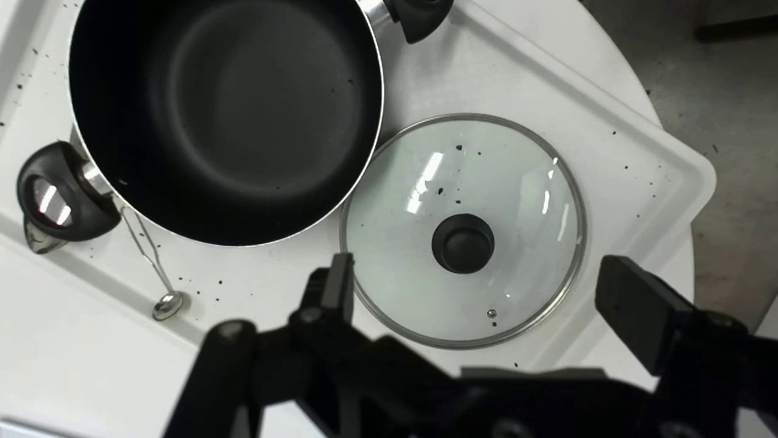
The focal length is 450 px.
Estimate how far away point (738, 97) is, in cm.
116.7
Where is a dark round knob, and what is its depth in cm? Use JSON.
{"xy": [463, 236], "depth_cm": 45.2}
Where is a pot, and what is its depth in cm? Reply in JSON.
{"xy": [228, 87], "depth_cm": 45.4}
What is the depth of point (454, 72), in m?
0.434
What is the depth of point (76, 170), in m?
0.375
